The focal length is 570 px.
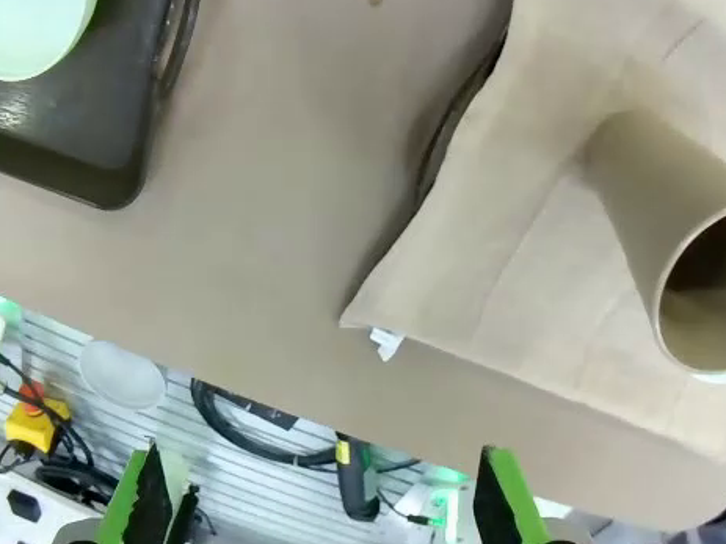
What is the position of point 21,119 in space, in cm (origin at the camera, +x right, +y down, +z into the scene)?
(-25.3, -11.8, 36.2)

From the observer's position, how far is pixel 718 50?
28.5 cm

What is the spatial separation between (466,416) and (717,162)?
322mm

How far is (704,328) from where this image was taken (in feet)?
0.827

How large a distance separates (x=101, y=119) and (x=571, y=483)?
538mm

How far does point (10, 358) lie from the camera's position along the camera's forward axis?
693 mm

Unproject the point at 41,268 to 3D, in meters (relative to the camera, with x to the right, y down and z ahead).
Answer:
(-0.280, -0.005, 0.444)

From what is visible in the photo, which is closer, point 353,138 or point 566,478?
point 353,138

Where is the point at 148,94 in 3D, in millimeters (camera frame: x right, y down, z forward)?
(-140, -119, 347)

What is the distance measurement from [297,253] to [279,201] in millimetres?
43

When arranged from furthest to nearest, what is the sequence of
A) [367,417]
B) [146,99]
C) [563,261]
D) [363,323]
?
1. [367,417]
2. [363,323]
3. [563,261]
4. [146,99]

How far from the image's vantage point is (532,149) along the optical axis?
0.342 m

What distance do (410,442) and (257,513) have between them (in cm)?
47.4

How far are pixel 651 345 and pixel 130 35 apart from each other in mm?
443

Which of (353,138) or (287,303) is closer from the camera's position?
(353,138)

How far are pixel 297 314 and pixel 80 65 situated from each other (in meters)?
0.248

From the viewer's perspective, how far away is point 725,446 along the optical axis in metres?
0.448

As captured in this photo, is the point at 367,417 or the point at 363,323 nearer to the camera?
the point at 363,323

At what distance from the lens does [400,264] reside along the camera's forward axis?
0.379 metres

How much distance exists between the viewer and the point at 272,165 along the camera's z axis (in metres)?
0.376

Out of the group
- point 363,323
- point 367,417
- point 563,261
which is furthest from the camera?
point 367,417

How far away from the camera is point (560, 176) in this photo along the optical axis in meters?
0.351

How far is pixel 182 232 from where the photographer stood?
412 mm
